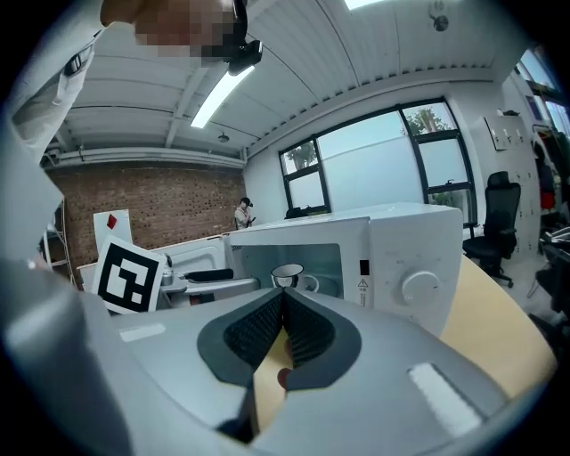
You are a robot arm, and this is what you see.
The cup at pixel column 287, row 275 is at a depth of 1.0 ft.
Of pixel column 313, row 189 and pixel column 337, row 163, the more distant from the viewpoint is pixel column 313, row 189.
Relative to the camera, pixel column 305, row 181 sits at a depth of 9.0 ft.
